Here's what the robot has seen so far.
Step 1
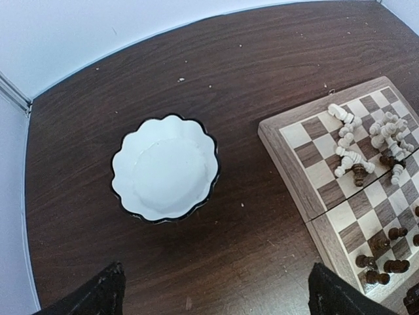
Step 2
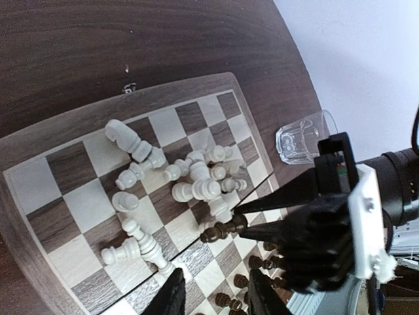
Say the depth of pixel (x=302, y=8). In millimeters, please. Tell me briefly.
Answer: Approximately 517 mm.
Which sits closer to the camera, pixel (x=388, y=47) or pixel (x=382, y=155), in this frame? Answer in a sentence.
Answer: Pretty sure it's pixel (x=382, y=155).
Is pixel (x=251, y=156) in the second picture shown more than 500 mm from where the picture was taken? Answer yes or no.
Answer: No
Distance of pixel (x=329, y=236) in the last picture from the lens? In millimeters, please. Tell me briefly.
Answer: Somewhere near 66 mm.
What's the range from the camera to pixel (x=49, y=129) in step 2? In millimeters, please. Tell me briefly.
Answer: Close to 125 mm.
